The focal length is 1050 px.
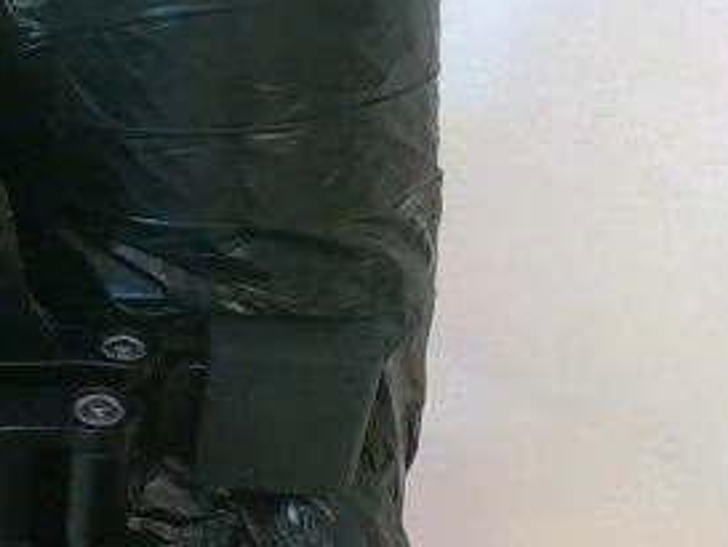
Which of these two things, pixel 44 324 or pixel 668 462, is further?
pixel 668 462

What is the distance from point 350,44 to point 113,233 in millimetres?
30

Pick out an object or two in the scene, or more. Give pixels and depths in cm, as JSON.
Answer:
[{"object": "garbage bag", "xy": [222, 89], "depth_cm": 9.9}]

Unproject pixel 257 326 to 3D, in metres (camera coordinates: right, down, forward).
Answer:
(-0.011, 0.006, 0.110)

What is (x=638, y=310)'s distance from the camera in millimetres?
296

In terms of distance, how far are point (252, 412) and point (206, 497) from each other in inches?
0.56

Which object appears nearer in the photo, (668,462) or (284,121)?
(284,121)

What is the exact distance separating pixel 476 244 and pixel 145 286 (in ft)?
0.68

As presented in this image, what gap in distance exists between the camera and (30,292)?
0.10 metres

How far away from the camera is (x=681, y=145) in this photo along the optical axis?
0.911 feet

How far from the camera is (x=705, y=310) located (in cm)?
28.9

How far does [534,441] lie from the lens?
321 millimetres

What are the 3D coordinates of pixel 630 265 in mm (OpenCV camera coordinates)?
(68, -1, 293)

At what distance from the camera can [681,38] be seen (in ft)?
0.88

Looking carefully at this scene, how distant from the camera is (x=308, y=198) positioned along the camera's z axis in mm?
106

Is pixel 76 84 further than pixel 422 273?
No

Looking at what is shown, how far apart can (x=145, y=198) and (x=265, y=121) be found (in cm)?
1.4

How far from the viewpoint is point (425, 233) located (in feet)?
0.39
